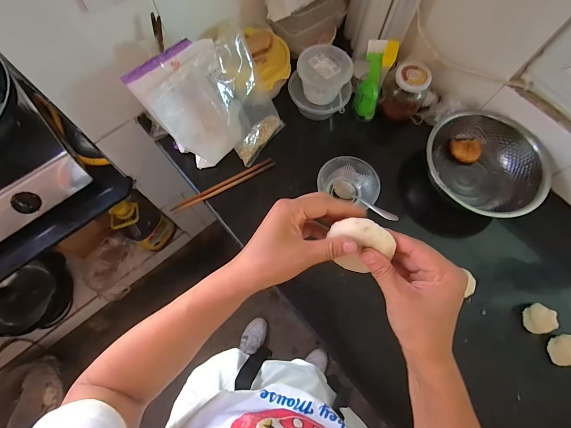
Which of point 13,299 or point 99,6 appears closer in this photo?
point 99,6

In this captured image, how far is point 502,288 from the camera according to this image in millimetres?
561

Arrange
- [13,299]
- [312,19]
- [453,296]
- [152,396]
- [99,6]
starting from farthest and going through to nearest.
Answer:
[13,299], [312,19], [99,6], [152,396], [453,296]

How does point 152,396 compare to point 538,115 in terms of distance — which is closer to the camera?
point 152,396

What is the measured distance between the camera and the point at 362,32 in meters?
0.670

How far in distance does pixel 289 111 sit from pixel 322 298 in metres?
0.471

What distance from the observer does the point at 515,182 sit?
0.616m

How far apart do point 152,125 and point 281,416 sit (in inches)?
23.89

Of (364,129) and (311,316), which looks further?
(364,129)

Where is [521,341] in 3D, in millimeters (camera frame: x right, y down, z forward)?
(424, 230, 525)

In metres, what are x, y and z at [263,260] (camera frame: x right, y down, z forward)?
(-0.020, 0.042, 0.265)

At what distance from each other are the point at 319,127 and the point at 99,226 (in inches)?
33.69

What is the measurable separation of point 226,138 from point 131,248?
2.829 feet

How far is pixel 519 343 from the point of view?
523 millimetres

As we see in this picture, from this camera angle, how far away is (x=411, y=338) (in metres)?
0.257

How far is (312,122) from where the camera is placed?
75.7 cm

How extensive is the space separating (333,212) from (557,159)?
0.602 meters

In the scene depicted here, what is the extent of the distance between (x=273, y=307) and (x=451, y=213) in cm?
79.9

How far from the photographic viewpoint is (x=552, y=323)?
517mm

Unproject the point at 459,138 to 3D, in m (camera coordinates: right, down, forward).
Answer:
(0.391, -0.170, 0.657)

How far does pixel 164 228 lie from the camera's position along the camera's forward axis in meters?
1.149

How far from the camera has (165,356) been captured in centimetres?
30.4

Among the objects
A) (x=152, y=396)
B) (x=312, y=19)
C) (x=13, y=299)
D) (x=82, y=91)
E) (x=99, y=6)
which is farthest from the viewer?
(x=13, y=299)
